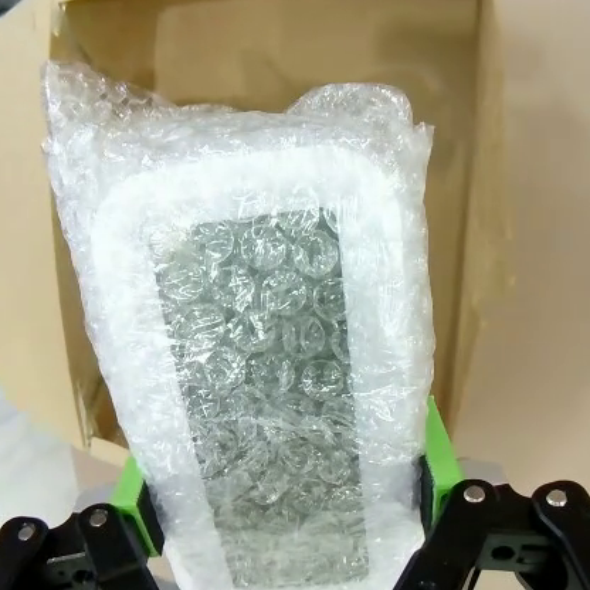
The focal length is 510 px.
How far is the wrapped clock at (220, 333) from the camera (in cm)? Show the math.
Actual size ≈ 7.6 cm
Endpoints: (89, 335), (433, 331)
Size in the image = √((433 - 89)² + (335 - 331)²) = 344 px
Depth = focal length · actual size / size in the image = 510 · 7.6 / 344 = 11.3 cm
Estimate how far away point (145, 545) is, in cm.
10.8
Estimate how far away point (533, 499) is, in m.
0.093
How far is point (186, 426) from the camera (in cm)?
11.1
